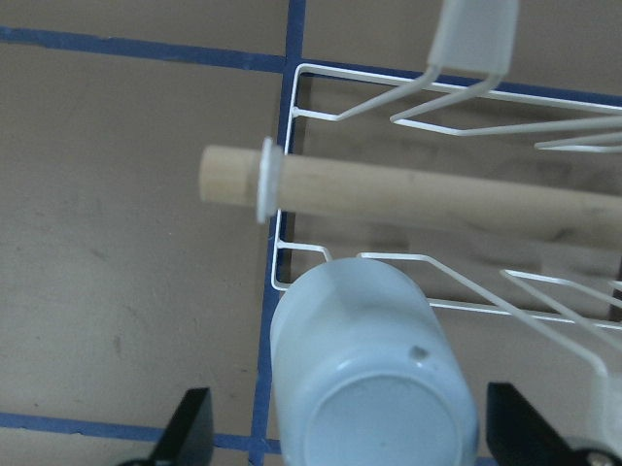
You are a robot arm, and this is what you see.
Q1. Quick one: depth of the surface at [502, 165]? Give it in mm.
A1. 274

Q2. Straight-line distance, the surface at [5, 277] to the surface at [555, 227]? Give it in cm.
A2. 30.4

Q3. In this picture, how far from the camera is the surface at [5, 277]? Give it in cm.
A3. 27.7

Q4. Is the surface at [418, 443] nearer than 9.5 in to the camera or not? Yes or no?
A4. Yes.

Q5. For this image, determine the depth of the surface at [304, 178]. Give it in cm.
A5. 10.1

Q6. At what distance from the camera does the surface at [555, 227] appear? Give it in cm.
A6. 10.3

